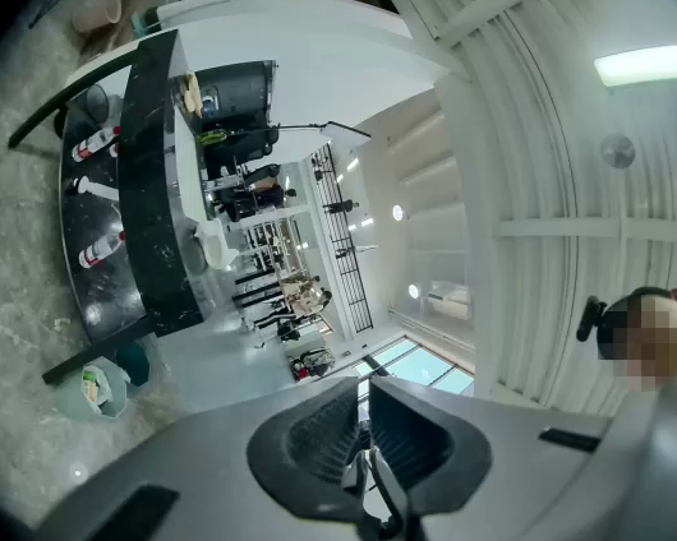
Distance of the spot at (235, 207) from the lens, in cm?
241.3

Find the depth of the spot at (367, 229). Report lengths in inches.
269.3

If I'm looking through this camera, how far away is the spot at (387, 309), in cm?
788.3

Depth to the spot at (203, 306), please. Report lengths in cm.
48.3

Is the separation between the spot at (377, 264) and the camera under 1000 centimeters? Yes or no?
Yes

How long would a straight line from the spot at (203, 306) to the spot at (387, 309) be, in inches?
313.0

